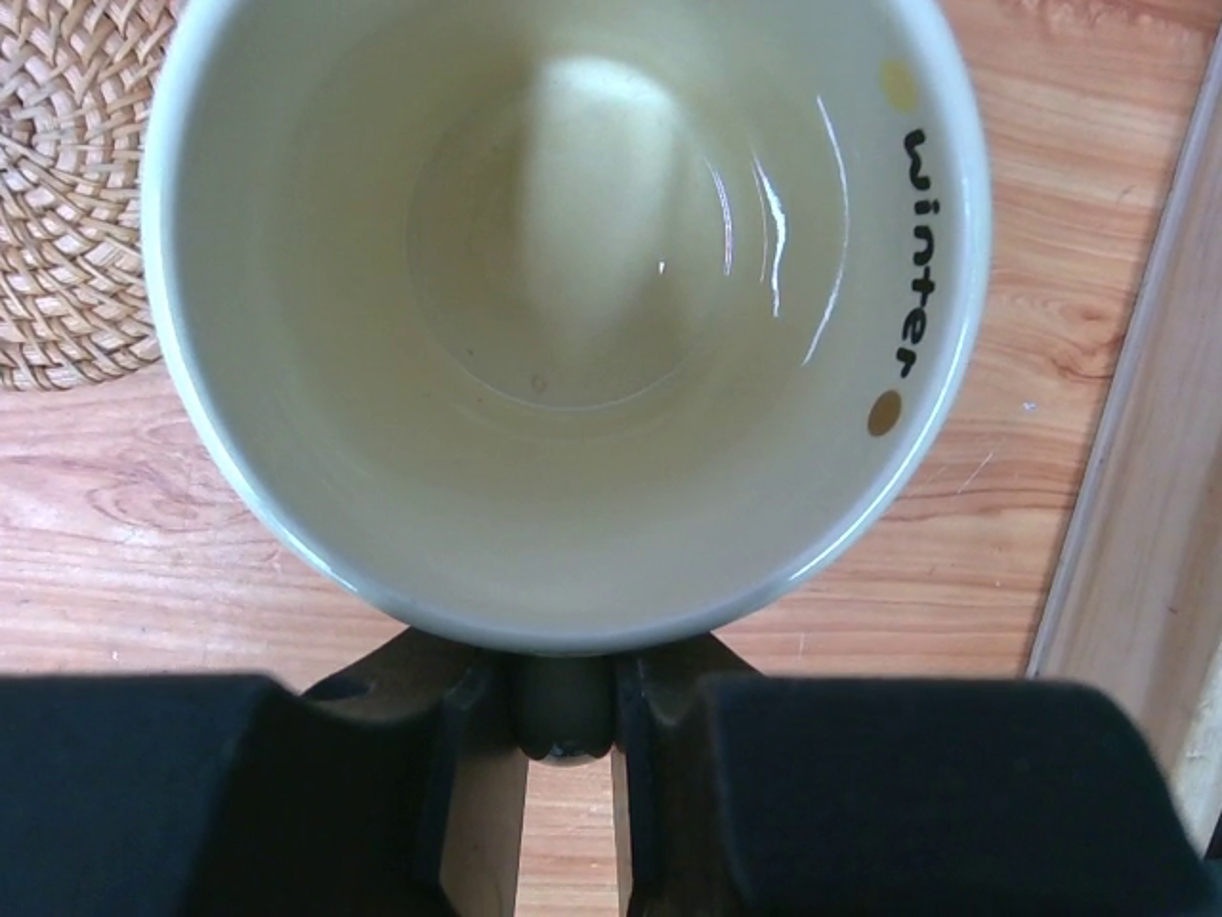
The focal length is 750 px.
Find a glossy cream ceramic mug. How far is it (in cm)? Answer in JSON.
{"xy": [566, 310], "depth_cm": 15.3}
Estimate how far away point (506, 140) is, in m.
0.14
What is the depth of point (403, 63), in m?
0.10
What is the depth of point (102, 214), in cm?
15.6
